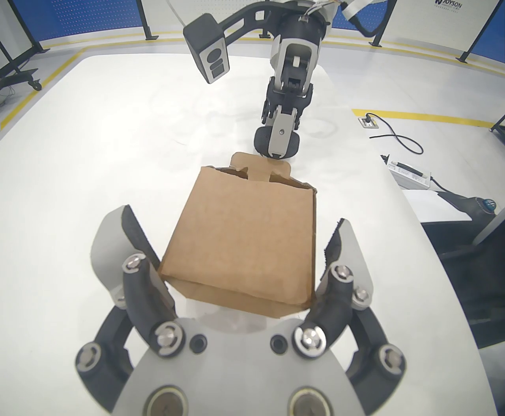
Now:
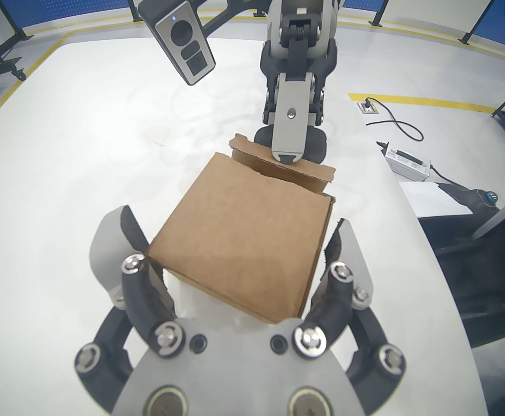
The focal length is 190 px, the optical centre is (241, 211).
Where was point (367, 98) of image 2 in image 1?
[368, 114]
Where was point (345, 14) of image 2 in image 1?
[346, 36]
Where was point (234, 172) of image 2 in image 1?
moved
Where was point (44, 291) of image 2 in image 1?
[70, 263]
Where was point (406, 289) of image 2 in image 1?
[407, 270]
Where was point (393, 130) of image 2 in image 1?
[393, 144]
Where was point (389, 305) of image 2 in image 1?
[392, 284]
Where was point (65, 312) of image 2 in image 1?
[89, 281]
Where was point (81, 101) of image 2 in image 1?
[105, 104]
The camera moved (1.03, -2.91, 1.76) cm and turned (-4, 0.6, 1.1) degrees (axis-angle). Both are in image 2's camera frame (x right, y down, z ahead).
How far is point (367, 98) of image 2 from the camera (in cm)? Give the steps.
Same point in image 1: (368, 114)
Lens distortion: too large to triangulate
Estimated depth ≈ 134.9 cm
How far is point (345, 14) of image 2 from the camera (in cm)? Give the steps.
Same point in image 1: (346, 36)
Lens distortion: too large to triangulate
Estimated depth ≈ 220.3 cm
